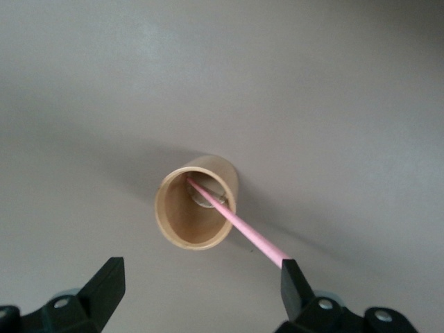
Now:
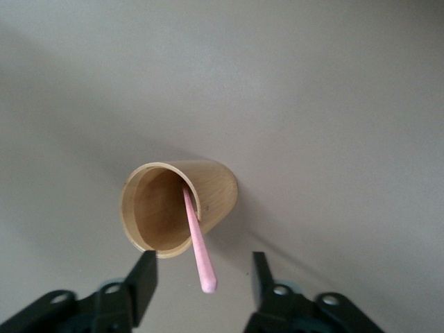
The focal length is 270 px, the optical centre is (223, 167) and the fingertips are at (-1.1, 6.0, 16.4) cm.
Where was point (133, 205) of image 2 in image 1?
[164, 207]
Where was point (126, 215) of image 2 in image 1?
[161, 216]
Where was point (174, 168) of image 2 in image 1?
[205, 170]
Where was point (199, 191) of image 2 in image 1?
[230, 187]
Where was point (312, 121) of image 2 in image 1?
[299, 114]
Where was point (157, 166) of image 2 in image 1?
[188, 170]
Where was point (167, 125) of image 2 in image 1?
[165, 124]
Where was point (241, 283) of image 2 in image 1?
[245, 261]
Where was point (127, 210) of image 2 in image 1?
[161, 212]
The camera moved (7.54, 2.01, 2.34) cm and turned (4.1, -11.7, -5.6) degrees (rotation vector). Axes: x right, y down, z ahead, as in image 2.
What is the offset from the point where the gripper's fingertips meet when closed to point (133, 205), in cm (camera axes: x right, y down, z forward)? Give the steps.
Match in image 1: (164, 207)
Lens distortion: small
Without the rotation = (164, 207) rotated by (-4.1, 11.7, 5.6) degrees = (215, 223)
Parallax in x = 215 - 133 = 82 px
Pixels from centre = 215 - 223 = -8 px
Depth = (focal length × move right - pixels from centre × move ahead) / parallax = (270 × 7.54 - (-8) × 2.34) / 82 = (2035.8 - (-18.72)) / 82 = 2054.52 / 82 = 25.1 cm
Right of the camera = (x - centre x) × depth / focal length = (133 - 223) × 25.1 / 270 = -8.4 cm
Down from the camera = (y - centre y) × depth / focal length = (205 - 167) × 25.1 / 270 = 3.5 cm
Offset = (right, down, depth) - fingertips = (-8.4, 3.5, 25.1) - (-1.1, 6.0, 16.4) = (-7.3, -2.5, 8.7) cm
Would the fingertips close on that exact spot? no
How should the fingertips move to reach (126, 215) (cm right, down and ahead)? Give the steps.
Match in image 1: (161, 216)
Lens distortion: small
Without the rotation = (161, 216) rotated by (-4.1, 11.7, 5.6) degrees = (211, 231)
Parallax in x = 211 - 126 = 85 px
Pixels from centre = 211 - 223 = -12 px
Depth = (focal length × move right - pixels from centre × move ahead) / parallax = (270 × 7.54 - (-12) × 2.34) / 85 = (2035.8 - (-28.08)) / 85 = 2063.88 / 85 = 24.3 cm
Right of the camera = (x - centre x) × depth / focal length = (126 - 223) × 24.3 / 270 = -8.7 cm
Down from the camera = (y - centre y) × depth / focal length = (215 - 167) × 24.3 / 270 = 4.3 cm
Offset = (right, down, depth) - fingertips = (-8.7, 4.3, 24.3) - (-1.1, 6.0, 16.4) = (-7.6, -1.7, 7.9) cm
Would the fingertips close on that exact spot? no
